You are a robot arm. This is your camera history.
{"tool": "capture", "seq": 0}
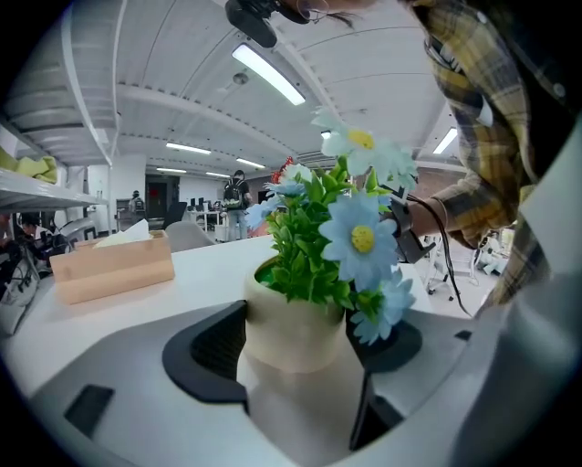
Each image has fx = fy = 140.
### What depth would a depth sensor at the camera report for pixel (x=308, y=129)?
Maybe 2.88 m.

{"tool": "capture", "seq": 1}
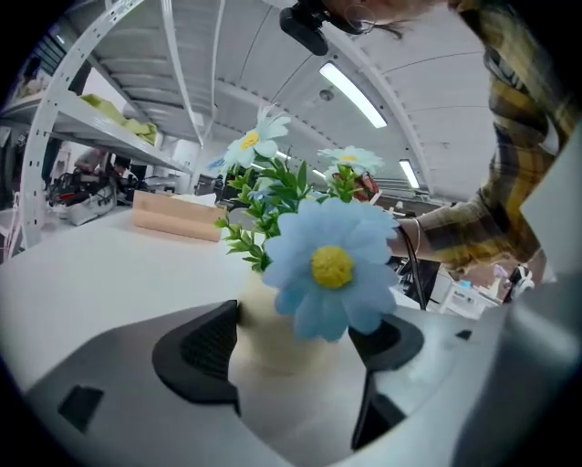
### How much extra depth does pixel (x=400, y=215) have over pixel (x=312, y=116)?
It's 1.16 m deeper.

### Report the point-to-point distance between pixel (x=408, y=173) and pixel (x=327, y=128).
The distance is about 2.00 m.

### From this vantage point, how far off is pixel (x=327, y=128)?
I'd estimate 2.55 m.

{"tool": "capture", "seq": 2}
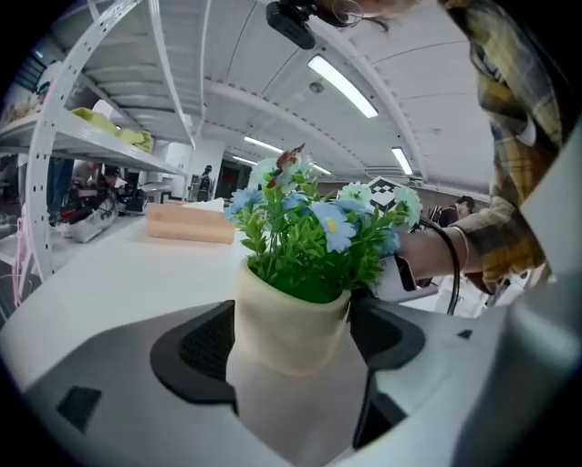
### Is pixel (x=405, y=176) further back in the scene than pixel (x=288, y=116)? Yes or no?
Yes.

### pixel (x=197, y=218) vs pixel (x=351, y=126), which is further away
Looks like pixel (x=351, y=126).

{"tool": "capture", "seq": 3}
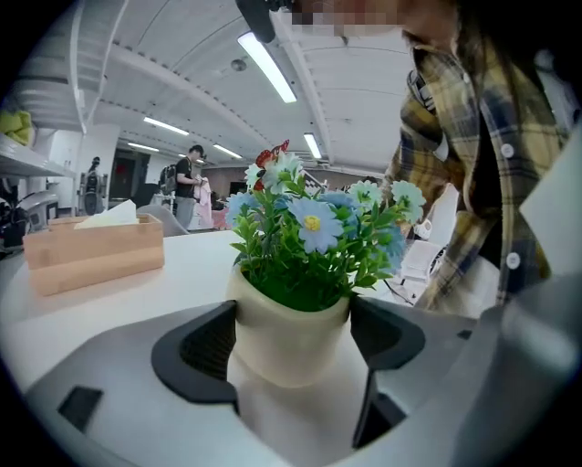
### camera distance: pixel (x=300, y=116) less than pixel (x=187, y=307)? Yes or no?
No.

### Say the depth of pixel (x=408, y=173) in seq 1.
2.27 m.

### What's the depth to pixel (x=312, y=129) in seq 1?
Approximately 2.71 m.

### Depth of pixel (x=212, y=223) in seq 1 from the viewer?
Maybe 0.30 m.

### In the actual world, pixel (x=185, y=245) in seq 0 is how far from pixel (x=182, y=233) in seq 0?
Somewhere around 0.09 m.

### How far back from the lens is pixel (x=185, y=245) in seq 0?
About 0.86 m.

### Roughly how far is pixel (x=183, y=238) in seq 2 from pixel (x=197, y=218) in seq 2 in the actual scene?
0.06 m

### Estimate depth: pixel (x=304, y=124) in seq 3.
Roughly 2.69 m.

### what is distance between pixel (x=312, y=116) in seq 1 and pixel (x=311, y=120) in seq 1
My estimate is 0.13 m.

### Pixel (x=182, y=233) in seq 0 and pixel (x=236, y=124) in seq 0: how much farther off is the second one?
1.63 m behind.

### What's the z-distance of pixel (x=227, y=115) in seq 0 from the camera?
Approximately 2.24 m.

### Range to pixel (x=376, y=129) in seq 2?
It's about 2.15 m away.

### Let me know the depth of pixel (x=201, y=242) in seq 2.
0.31 m.

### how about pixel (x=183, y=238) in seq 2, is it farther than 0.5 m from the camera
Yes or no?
No.

